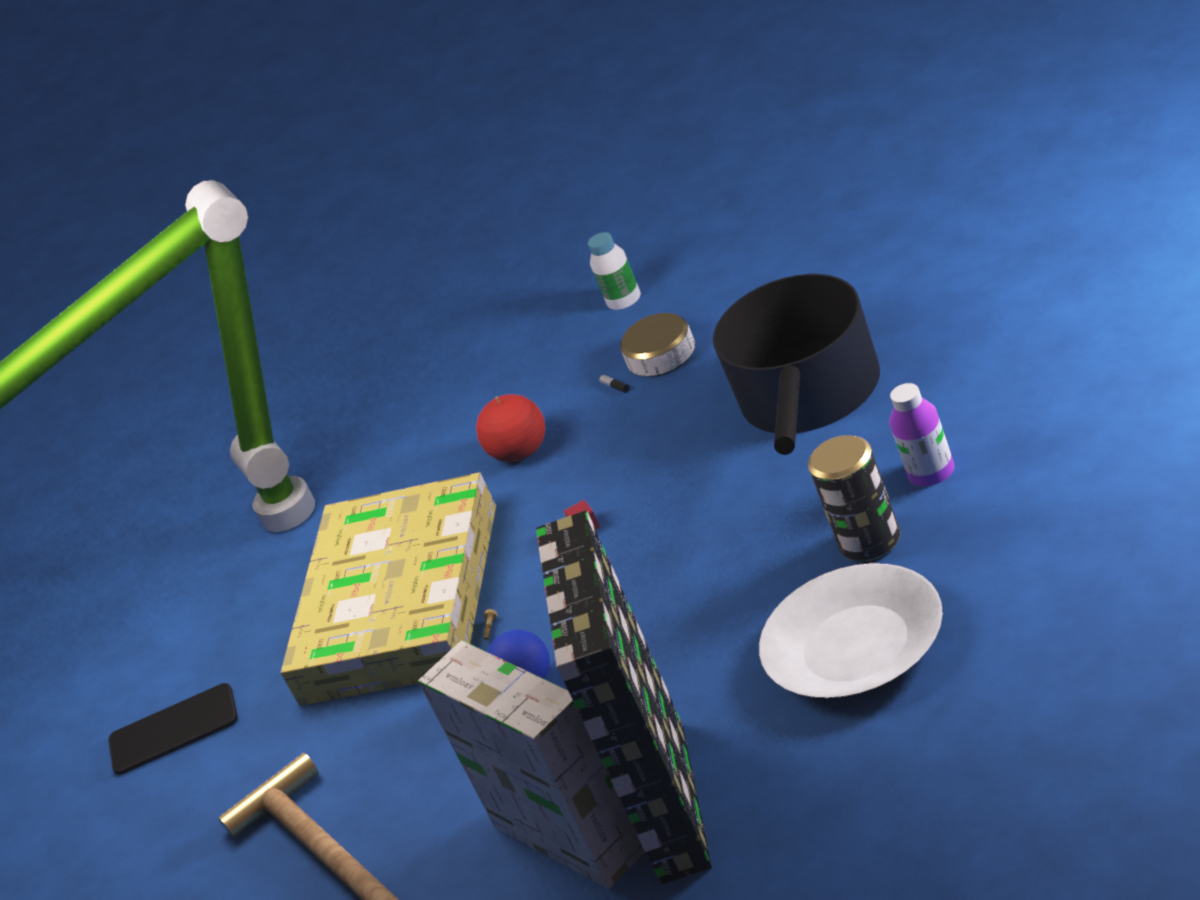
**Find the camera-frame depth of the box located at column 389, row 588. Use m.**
2.84m

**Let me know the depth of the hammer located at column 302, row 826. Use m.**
2.62m

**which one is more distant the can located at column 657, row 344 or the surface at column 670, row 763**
the can located at column 657, row 344

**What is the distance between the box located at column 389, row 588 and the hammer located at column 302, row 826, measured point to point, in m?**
0.32m

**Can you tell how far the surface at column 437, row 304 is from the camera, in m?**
3.36m

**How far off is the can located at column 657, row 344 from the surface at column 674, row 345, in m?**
0.02m

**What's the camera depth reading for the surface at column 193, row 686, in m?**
2.91m

